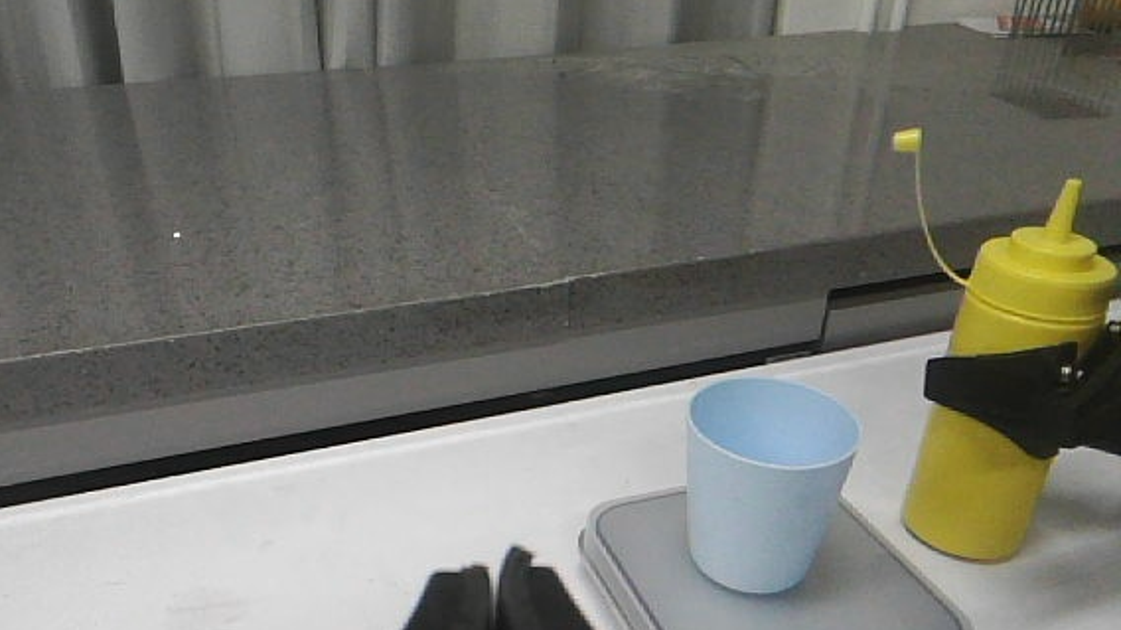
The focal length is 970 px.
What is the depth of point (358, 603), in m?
0.508
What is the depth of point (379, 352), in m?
0.600
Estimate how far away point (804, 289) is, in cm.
68.9
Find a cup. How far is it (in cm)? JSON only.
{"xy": [772, 443], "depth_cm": 46.7}
